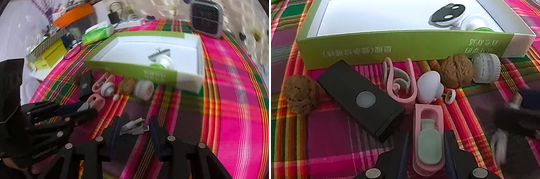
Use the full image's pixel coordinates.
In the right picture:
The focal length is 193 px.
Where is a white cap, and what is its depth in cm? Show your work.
Pixel: (486, 68)
Opposite edges: (486, 52), (486, 83)
Apparent size = 83 - 52 = 31 px
True size ≈ 2.7 cm
Distance from the camera = focal length × true size / apparent size = 193 × 2.7 / 31 = 16.8 cm
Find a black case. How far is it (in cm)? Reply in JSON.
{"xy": [359, 98], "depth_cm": 12.0}
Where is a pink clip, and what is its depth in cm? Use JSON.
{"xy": [428, 140], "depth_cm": 10.9}
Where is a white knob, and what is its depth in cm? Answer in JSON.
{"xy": [474, 22], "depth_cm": 19.4}
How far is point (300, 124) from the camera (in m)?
0.12
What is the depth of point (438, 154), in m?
0.10
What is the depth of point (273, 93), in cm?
13.3
